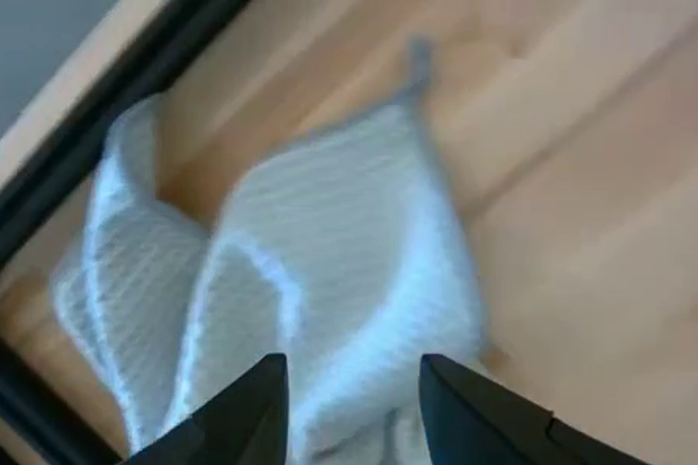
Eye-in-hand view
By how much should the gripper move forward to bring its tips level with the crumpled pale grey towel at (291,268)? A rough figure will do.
Still 112 mm.
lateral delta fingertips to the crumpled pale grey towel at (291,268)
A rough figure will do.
18 mm left.
